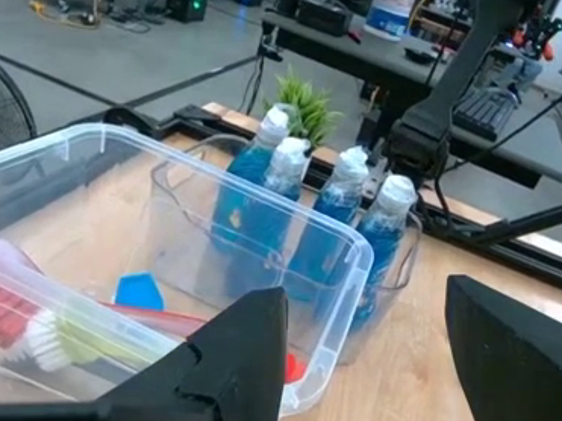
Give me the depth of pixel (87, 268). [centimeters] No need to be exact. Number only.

48

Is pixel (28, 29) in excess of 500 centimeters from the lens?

No

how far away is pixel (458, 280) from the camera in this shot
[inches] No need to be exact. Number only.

4

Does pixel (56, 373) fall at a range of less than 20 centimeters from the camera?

No

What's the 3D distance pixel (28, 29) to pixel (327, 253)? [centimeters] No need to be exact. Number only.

418

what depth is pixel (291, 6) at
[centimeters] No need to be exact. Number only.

117

